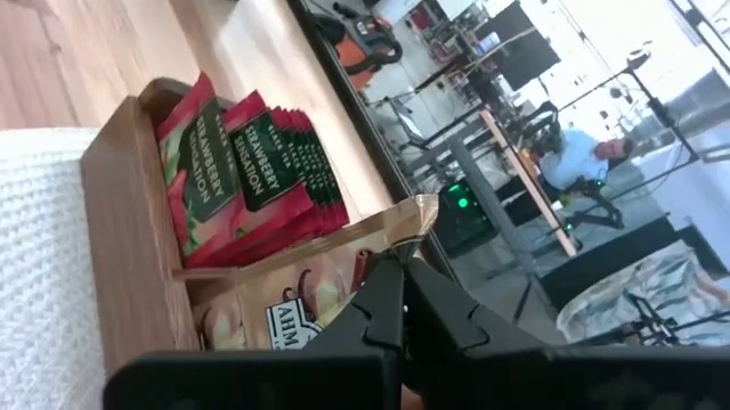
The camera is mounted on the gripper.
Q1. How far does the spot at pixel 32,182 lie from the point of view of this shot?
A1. It's 0.155 m away.

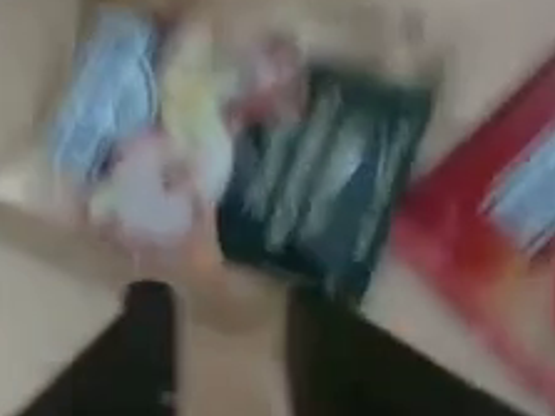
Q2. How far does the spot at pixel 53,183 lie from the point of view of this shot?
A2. It's 0.159 m away.

